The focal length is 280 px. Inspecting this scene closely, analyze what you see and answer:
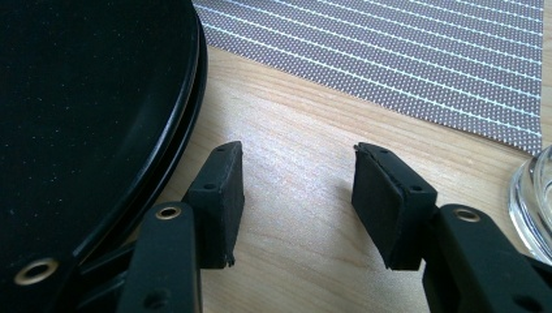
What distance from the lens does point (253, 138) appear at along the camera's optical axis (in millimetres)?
123

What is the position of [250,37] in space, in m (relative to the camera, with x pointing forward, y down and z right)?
(0.154, -0.065, -0.014)

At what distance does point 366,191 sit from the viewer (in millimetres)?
85

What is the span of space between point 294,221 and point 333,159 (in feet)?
0.102

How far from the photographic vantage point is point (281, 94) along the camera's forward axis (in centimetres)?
13.5

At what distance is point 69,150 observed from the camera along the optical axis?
9.8 centimetres

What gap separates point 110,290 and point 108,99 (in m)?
0.076

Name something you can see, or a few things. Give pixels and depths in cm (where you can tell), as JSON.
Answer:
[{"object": "striped mat", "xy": [417, 59], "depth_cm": 14.7}, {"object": "black plate", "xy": [83, 98], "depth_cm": 10.9}, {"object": "glass", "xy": [535, 201]}, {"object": "bare wooden table", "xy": [293, 118], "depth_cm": 12.8}]

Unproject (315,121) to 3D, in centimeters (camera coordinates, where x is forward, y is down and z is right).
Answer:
(12.7, -1.5, 1.8)

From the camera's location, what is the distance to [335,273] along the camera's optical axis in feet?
0.318

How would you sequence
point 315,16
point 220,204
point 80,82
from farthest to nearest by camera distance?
1. point 315,16
2. point 80,82
3. point 220,204

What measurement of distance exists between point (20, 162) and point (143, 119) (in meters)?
0.047

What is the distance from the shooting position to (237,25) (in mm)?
159

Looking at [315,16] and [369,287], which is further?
[315,16]

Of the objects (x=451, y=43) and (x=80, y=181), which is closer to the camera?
(x=80, y=181)

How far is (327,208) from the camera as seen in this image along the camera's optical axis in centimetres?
10.8

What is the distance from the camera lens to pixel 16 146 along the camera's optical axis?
101mm

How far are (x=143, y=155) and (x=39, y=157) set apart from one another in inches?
1.82
